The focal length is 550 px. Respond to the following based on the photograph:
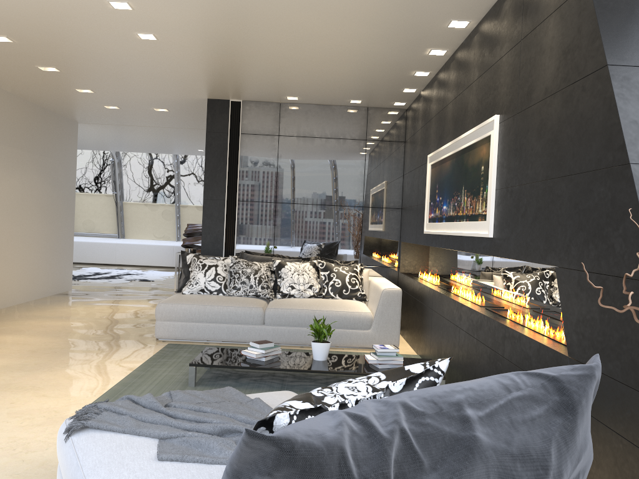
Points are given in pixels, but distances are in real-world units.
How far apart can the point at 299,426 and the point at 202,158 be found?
14.2m

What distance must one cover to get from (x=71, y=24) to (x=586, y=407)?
4.83m

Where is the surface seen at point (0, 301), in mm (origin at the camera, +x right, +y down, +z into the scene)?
(-4267, 832, 7413)

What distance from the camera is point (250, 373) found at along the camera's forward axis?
4744 mm

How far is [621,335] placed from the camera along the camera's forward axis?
6.94ft

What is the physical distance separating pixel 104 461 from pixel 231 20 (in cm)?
351

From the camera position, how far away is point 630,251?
6.83 feet

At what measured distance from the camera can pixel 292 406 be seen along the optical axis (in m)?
1.26

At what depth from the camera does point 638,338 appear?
2.01m

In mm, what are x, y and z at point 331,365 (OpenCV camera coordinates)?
(93, 1011, 4452)

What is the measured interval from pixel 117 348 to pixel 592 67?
15.7ft

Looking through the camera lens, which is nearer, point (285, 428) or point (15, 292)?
point (285, 428)

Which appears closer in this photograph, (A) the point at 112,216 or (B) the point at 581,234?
(B) the point at 581,234

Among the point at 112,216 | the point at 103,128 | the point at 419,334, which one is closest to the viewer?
the point at 419,334

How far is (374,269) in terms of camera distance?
7.29 m

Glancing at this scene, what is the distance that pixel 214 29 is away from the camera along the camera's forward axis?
4.61m

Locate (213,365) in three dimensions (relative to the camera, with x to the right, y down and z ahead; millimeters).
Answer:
(-820, 974, 4288)

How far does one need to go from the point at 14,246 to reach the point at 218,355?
4679 millimetres

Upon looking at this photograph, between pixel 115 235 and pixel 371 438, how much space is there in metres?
15.2

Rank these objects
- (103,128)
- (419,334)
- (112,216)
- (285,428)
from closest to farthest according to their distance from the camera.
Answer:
1. (285,428)
2. (419,334)
3. (103,128)
4. (112,216)

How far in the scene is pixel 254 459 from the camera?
924 millimetres

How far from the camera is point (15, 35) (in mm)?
5001

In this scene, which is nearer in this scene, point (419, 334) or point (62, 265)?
point (419, 334)
